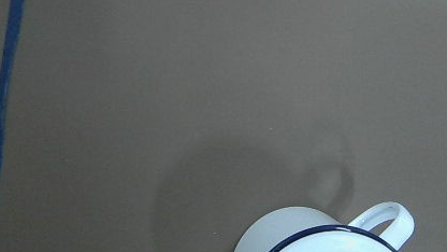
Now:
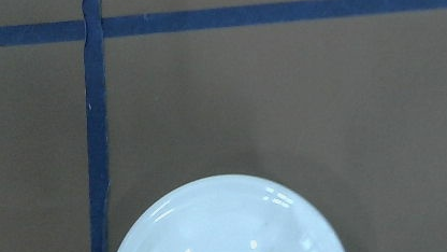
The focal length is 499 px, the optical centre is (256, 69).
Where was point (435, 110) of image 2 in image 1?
[232, 29]
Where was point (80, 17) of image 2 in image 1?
out of view
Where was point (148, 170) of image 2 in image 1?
[46, 31]
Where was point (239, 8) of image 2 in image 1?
out of view
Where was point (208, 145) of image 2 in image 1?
[88, 24]
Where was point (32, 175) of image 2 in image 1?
out of view
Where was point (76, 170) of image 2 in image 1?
out of view
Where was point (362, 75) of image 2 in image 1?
[193, 0]
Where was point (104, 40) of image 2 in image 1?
out of view
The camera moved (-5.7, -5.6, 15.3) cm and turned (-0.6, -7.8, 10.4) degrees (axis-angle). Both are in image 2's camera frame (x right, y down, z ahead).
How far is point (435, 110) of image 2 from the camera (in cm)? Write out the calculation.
Match in image 1: (232, 29)
Lens distortion: small
Without the rotation = (232, 29) rotated by (0.6, 7.8, -10.4) degrees = (292, 23)
Parallax in x = 292 − 435 = -143 px
Pixels from centre = 292 − 256 = 36 px
Depth = (focal length × move right − pixels from centre × move ahead) ÷ parallax = (499 × (-5.7) − 36 × 15.3) ÷ (-143) = (-2844.3 − 550.8) ÷ (-143) = -3395.1 ÷ (-143) = 23.7 cm
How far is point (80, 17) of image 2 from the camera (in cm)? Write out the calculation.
Match in image 1: out of view, so can't triangulate
Estimated depth ≈ 24.2 cm
